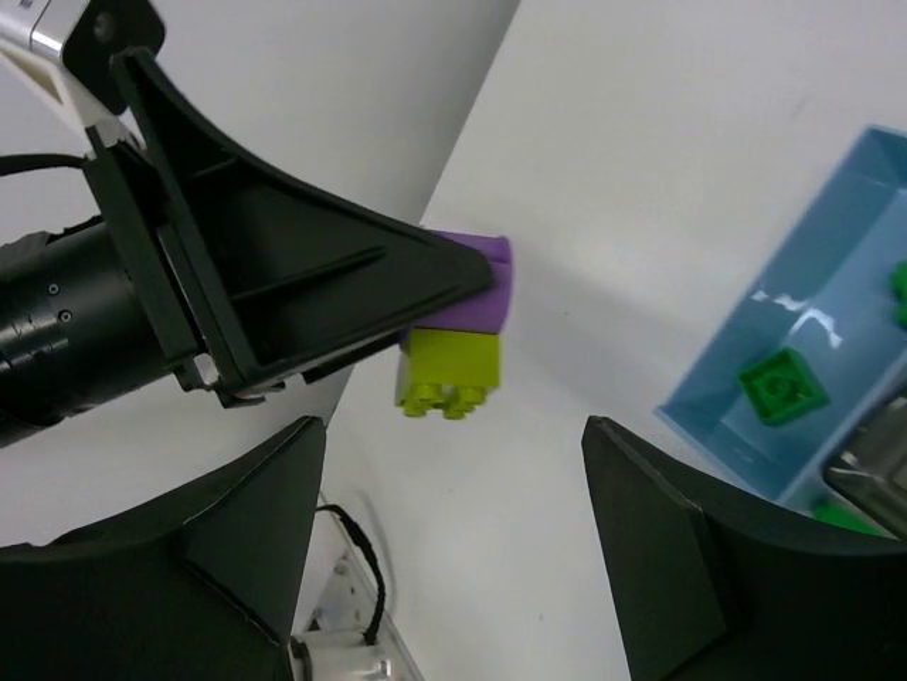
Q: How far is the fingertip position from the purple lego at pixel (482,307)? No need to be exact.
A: 2 inches
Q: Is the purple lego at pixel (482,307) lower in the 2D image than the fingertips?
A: no
